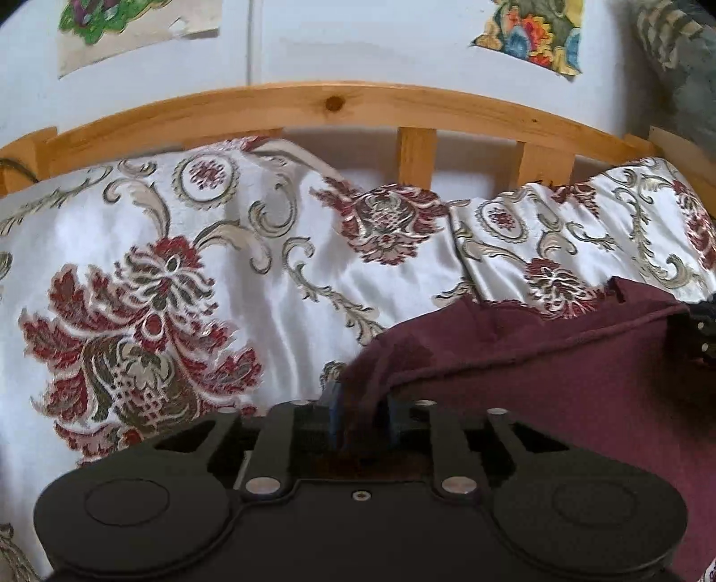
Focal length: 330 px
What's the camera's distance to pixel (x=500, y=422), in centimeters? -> Depth: 8.6 centimeters.
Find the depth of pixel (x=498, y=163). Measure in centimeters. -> The depth is 44.1 centimeters.
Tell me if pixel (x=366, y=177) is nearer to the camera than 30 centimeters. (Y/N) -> N
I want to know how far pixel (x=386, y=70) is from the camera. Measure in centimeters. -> I'd estimate 37.1 centimeters.
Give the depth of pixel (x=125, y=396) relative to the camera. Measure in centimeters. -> Around 14.5 centimeters.
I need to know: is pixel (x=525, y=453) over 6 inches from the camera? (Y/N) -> N
